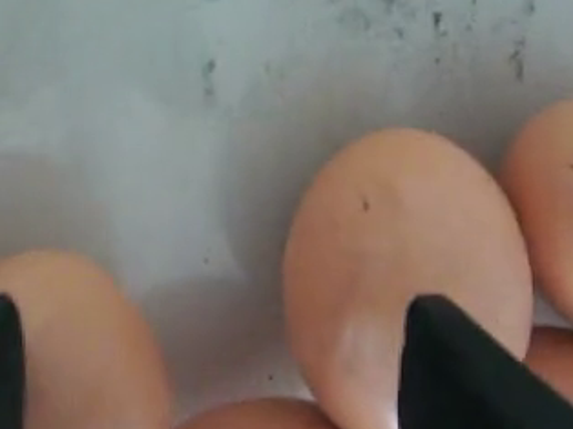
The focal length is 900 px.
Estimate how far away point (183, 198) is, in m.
0.170
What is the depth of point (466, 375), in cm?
9.5
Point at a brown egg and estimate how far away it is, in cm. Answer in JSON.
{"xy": [402, 219], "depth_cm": 14.9}
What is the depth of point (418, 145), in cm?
15.6
